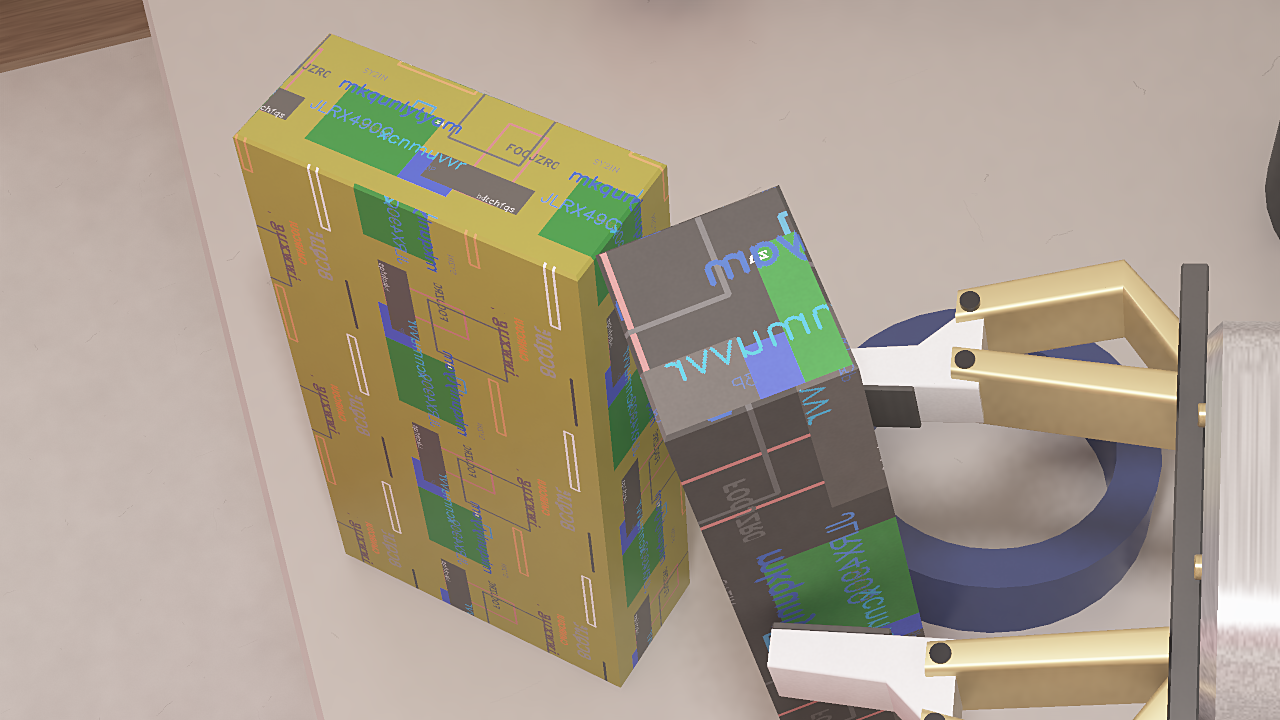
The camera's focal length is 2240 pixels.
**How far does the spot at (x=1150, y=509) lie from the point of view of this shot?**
645 mm

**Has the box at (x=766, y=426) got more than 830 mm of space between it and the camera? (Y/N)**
N

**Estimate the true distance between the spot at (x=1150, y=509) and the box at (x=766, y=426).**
270 mm

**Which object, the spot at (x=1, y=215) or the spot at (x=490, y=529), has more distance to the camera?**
the spot at (x=1, y=215)

